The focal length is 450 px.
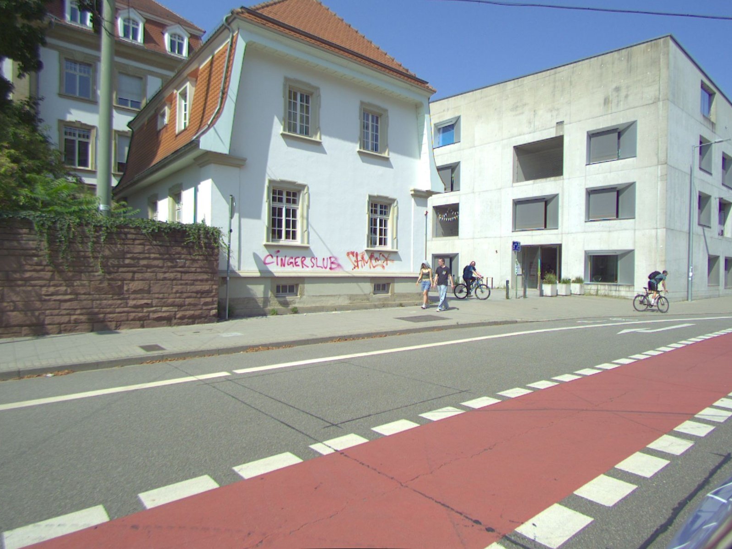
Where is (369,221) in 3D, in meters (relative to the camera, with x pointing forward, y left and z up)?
(15.86, -0.11, 1.78)

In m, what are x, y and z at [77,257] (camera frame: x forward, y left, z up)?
(9.48, 6.11, 0.34)

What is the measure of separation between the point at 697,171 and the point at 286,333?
27.8 m

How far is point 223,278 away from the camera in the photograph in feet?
40.6

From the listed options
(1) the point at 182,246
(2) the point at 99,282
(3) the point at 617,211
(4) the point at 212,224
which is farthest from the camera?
(3) the point at 617,211

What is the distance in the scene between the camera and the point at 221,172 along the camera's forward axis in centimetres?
1238

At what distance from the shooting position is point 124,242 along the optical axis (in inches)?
397

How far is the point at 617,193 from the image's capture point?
2619 centimetres

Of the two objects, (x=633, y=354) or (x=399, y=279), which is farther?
(x=399, y=279)

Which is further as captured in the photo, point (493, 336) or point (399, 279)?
point (399, 279)

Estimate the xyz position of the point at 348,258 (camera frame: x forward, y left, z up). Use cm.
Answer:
(1536, 60, 52)

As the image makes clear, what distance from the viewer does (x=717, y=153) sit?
29164 mm

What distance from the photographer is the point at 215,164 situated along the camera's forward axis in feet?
40.2

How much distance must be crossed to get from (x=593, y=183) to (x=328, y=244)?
19480mm

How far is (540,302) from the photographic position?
2005 centimetres

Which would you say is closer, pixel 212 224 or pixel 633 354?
pixel 633 354

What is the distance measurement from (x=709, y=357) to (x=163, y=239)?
11.4m

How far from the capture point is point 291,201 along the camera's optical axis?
55.5 feet

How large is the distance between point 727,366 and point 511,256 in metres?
24.2

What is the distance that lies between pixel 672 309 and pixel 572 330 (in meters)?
11.3

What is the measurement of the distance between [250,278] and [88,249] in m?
4.29

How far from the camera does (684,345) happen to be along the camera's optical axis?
9.48m

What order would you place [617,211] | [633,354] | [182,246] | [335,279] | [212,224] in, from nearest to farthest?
1. [633,354]
2. [182,246]
3. [212,224]
4. [335,279]
5. [617,211]
